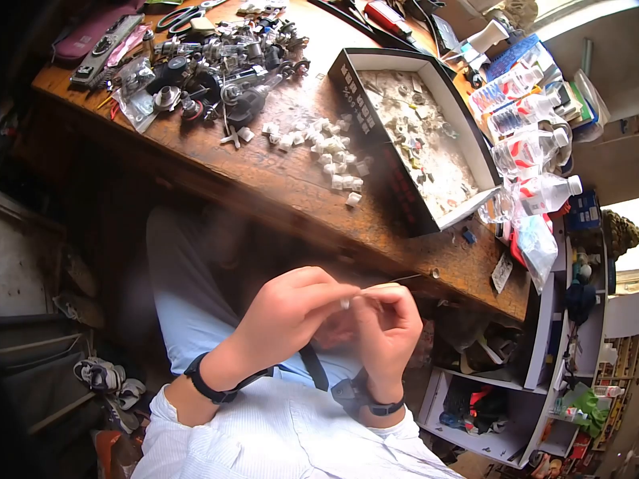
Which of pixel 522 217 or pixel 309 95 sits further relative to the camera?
pixel 522 217

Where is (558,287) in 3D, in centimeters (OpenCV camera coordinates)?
(111.5, 23.3, 73.1)

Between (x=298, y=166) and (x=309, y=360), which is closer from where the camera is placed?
(x=298, y=166)

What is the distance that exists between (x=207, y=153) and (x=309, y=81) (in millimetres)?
198

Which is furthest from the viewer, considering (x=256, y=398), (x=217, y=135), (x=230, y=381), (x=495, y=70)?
(x=495, y=70)

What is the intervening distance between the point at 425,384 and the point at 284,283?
1.518 meters

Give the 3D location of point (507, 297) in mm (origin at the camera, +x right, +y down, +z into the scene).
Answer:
(434, 138, 441)

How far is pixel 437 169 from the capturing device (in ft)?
1.280

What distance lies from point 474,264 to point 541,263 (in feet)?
0.788

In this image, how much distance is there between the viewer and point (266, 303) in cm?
21.1

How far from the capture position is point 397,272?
1.707 ft

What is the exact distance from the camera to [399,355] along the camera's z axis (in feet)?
0.764

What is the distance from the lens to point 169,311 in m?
0.427

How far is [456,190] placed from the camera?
1.318ft

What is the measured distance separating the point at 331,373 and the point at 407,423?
0.211 meters

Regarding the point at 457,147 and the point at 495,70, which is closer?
the point at 457,147

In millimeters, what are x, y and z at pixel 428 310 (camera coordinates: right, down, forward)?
(589, 392, 1213)

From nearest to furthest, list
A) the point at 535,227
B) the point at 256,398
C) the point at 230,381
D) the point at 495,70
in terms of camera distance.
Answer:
the point at 230,381 < the point at 256,398 < the point at 535,227 < the point at 495,70

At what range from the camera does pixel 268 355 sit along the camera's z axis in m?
0.213

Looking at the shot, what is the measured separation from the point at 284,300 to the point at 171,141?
24.1cm

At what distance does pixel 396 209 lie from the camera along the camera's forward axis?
0.344 meters

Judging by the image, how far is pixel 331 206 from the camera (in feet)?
1.038

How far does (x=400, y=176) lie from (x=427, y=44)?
0.543 metres
